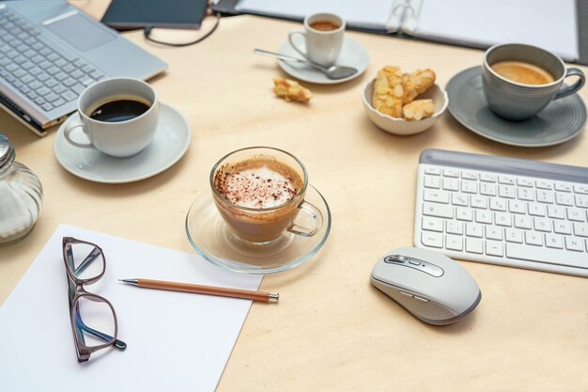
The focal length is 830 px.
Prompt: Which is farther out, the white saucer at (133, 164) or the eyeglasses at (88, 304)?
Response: The white saucer.

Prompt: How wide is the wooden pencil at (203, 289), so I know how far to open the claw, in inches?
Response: 0.3 inches.

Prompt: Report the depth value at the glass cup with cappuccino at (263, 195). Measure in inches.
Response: 30.3 inches.

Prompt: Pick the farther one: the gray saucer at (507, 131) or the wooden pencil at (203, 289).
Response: The gray saucer.

